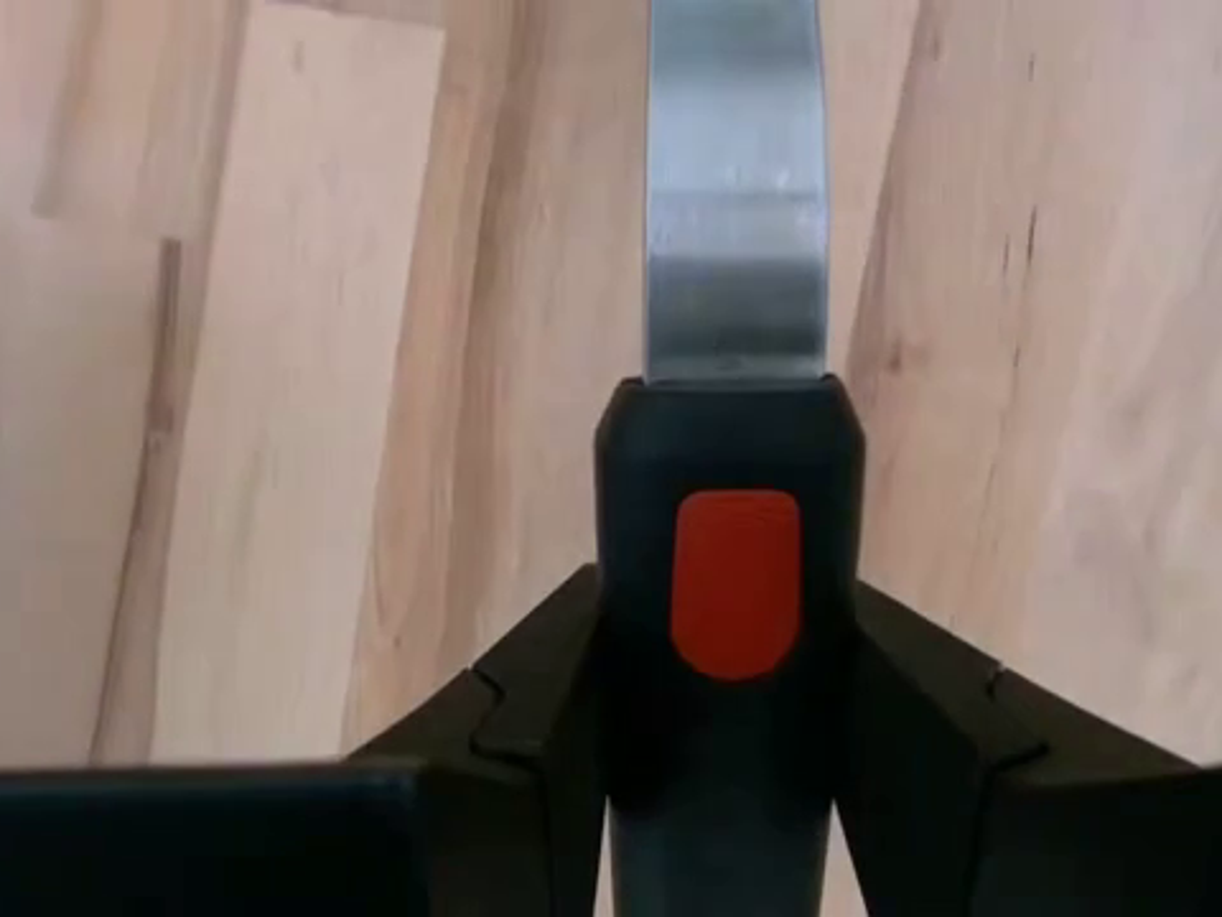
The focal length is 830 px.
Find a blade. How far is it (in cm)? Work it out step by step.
Pixel: (737, 317)
Opposite edges: (647, 191), (826, 191)
Apparent span = 826 − 647 = 179 px
Physical span ≈ 1.7 cm
Depth = focal length × physical span ÷ apparent span = 830 × 1.7 ÷ 179 = 7.9 cm
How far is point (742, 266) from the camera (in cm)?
7.8
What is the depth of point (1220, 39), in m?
0.159
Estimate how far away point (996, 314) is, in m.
0.166
